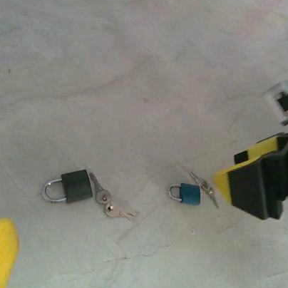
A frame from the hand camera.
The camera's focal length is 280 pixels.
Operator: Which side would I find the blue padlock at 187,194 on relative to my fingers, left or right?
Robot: Right, judging by the image.
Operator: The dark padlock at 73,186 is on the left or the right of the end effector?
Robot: Left, I think.
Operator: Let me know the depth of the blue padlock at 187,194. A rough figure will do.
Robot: It's about 35 cm away.
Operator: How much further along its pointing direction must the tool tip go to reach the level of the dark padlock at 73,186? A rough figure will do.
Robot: Estimated 17 cm.
